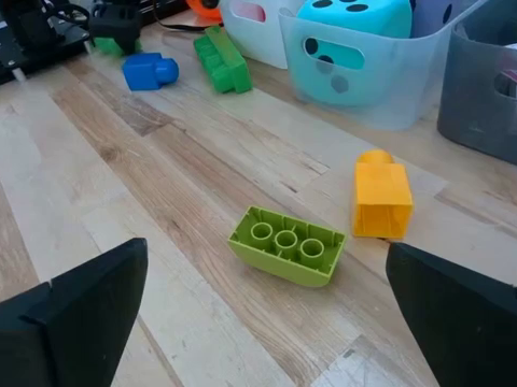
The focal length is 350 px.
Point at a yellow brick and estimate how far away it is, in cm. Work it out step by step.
Position in the image: (381, 194)
Opposite edges: (352, 192), (411, 196)
Apparent span = √((411 − 352)² + (196 − 192)²) = 59 px
Actual span ≈ 3.3 cm
Distance = focal length × actual span / apparent span = 350 × 3.3 / 59 = 19.6 cm
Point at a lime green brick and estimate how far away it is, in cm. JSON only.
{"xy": [287, 246], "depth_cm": 20.2}
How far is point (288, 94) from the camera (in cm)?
36.3
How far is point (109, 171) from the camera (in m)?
0.316
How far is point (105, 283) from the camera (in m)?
0.079
